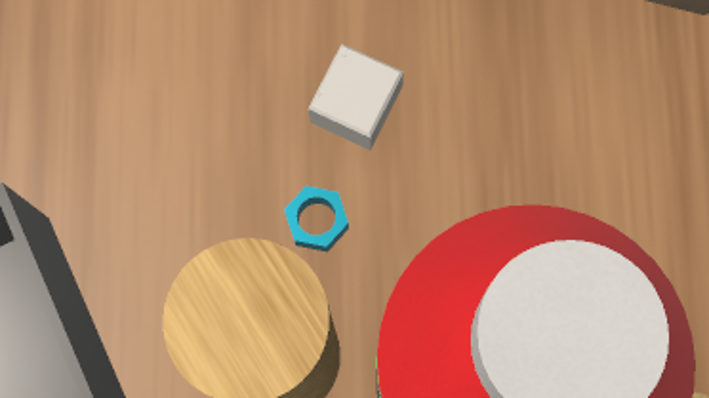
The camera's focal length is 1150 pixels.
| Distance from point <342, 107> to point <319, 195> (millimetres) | 25 |
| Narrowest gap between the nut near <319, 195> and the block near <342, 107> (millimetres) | 17 |
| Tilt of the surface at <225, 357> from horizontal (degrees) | 0 |
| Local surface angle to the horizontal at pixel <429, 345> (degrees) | 58 |
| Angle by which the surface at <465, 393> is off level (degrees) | 58 |
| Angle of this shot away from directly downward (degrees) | 13 |
